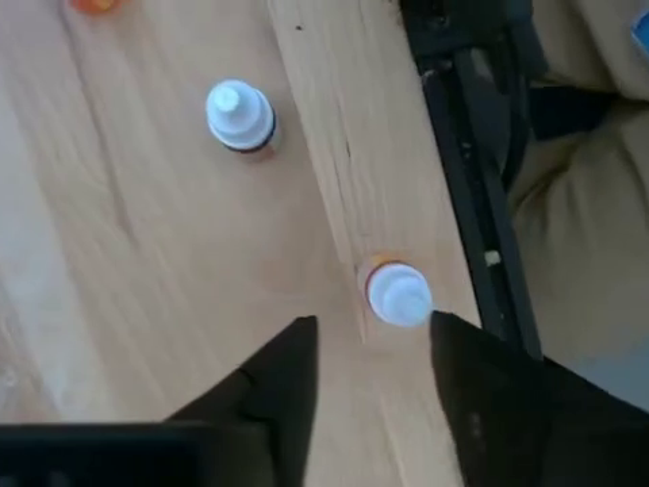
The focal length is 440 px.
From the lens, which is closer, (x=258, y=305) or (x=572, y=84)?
(x=258, y=305)

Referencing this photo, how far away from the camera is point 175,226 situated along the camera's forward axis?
0.155m

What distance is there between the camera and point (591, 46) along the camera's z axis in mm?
402

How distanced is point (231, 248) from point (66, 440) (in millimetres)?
123

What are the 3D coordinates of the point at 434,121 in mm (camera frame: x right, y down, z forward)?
(39, -44, 156)

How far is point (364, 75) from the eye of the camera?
0.153 meters

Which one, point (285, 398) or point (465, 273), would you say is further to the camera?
point (465, 273)

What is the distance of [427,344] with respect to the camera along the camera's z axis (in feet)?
0.528

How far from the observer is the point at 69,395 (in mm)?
158

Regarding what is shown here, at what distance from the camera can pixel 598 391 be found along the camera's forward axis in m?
0.064

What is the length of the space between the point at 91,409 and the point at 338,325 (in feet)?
0.312

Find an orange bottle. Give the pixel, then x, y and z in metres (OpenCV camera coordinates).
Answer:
(399, 292), at (0.020, 0.013, 0.118)

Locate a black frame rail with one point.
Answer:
(479, 215)

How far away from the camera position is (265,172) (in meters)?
0.154

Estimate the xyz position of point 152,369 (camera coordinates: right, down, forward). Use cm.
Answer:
(-6.2, 4.6, 15.8)

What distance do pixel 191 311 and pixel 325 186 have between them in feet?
0.215

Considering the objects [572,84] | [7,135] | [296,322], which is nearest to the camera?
[296,322]

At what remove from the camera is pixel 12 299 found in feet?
0.507
